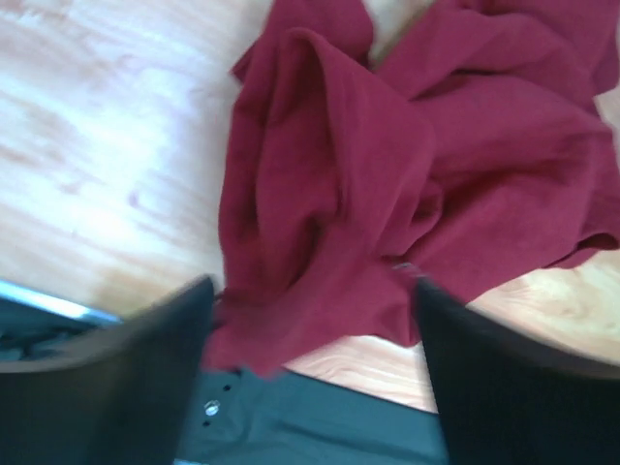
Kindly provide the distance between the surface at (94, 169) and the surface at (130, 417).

It comes to 20.8 cm.

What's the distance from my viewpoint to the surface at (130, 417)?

7.5 cm.

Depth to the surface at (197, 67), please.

I'd estimate 23.0 cm.

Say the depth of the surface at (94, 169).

It's 23.8 cm away.

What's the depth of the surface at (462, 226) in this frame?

I'd estimate 26.3 cm.

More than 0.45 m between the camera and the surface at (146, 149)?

No

